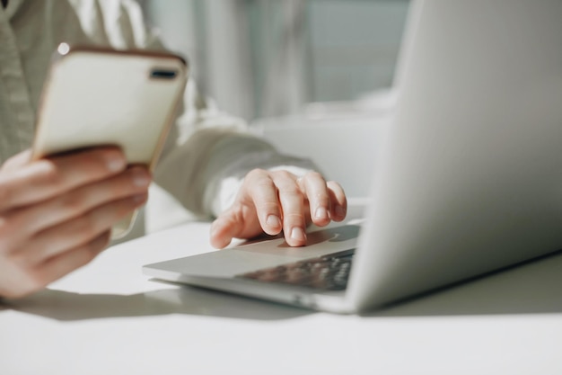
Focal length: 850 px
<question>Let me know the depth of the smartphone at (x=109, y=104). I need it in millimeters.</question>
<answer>414mm</answer>
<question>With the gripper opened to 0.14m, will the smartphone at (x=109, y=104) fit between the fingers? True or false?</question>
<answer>true</answer>
